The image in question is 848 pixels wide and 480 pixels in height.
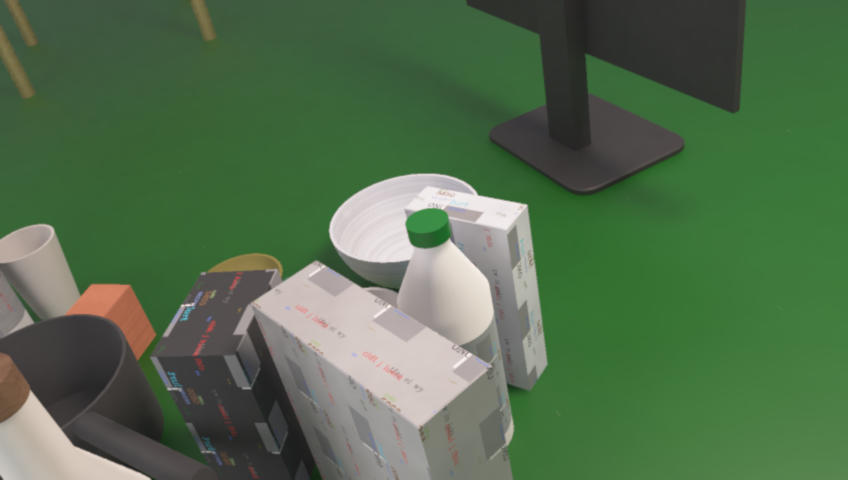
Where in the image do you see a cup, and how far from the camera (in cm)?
(38, 270), 84.6 cm

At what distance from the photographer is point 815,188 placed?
825 millimetres

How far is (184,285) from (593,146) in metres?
0.53

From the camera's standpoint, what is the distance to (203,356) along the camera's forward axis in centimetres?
52.5

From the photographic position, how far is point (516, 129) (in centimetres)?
103.4

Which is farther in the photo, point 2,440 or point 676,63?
point 676,63

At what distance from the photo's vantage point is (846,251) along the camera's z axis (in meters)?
0.74

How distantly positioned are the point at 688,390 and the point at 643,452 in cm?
7.6

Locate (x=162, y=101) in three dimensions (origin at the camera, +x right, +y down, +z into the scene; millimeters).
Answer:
(-474, -251, 1385)

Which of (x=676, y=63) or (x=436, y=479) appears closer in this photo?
(x=436, y=479)

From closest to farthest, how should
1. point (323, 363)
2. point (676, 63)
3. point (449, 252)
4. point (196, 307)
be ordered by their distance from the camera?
point (323, 363) → point (449, 252) → point (196, 307) → point (676, 63)

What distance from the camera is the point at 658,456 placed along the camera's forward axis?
1.934 feet

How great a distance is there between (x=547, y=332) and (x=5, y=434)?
1.607ft

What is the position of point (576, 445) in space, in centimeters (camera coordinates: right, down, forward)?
(12.2, 16.5, 61.2)

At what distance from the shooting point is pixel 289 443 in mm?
596

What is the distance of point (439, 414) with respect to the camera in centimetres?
39.8

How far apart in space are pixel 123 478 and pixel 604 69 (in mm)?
956

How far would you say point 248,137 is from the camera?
1.19 meters

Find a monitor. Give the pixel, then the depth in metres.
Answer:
(632,42), 0.815 metres
